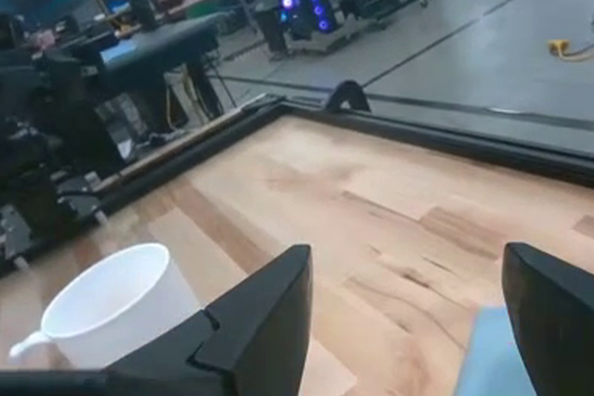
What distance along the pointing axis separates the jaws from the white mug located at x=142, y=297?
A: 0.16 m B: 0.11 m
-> A
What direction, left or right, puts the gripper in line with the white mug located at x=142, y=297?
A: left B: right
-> A
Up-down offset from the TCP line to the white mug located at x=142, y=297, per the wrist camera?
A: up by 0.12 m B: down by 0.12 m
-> B
